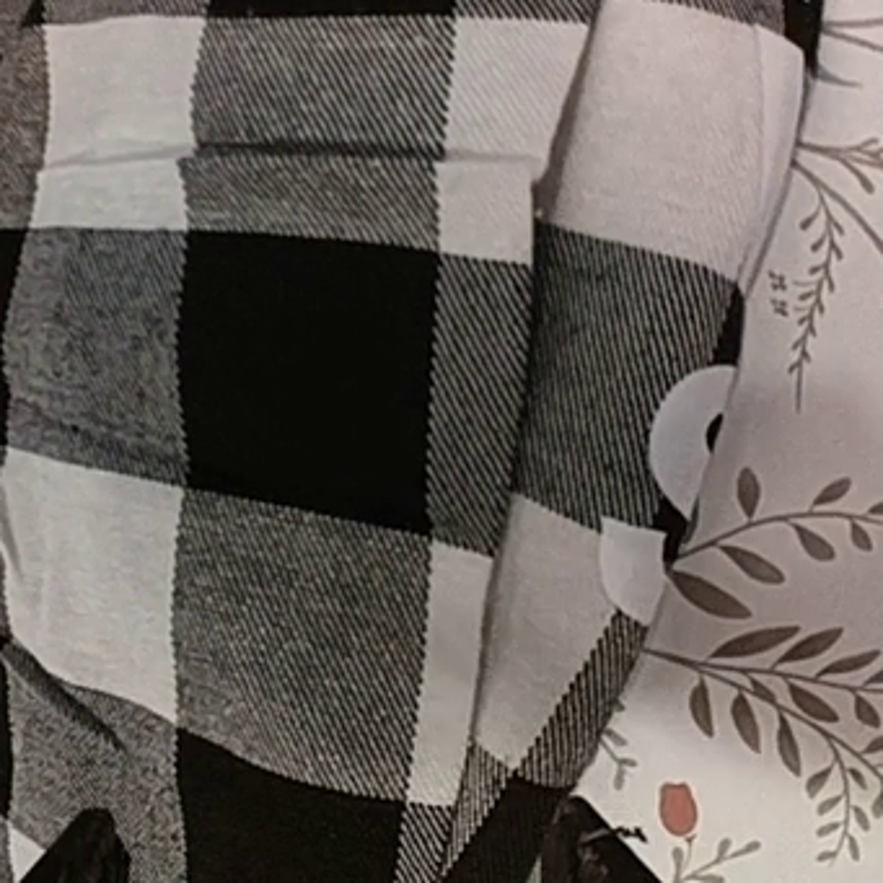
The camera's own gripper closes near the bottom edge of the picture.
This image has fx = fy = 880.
how far up or down should you move the gripper, in its own frame, to line up on the cloth at column 192, row 306 in meters? Leave out the unit. Use signs: + is down.
-0.043

Figure out whether the cloth at column 192, row 306 lies left or right of the hand.
left

Tool tip moves 0.03 metres along its heading. Still short of the cloth at column 192, row 306 afterwards?
Yes

